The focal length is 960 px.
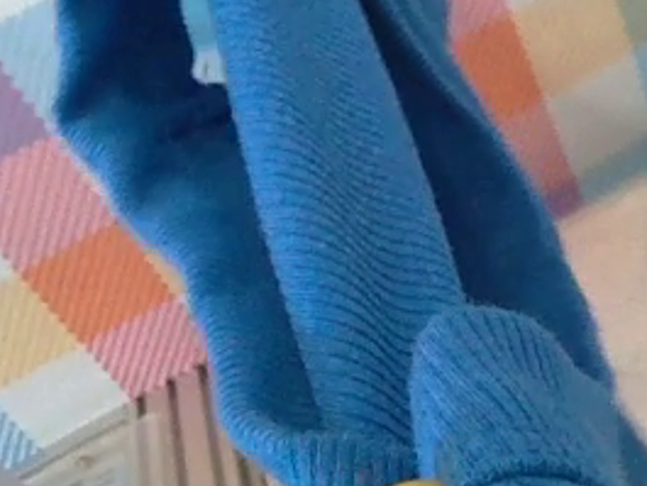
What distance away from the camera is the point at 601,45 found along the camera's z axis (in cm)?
78.0

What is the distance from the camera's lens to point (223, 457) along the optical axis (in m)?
0.76

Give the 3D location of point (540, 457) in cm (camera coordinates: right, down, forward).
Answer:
(1.9, 1.9, 8.3)

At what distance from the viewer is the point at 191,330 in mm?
845

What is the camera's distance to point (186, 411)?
0.82m

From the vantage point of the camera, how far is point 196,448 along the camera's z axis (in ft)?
2.57

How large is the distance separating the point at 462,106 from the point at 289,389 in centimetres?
6.1

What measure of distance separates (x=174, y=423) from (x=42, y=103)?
283 mm

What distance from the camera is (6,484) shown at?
49.4 centimetres

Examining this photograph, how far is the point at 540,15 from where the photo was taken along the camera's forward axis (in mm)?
752

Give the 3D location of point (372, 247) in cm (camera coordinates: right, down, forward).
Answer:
(0.8, 0.1, 14.3)

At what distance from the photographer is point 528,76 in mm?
781

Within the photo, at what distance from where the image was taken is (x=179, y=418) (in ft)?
2.68

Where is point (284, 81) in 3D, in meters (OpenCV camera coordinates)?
(-0.006, -0.025, 0.151)
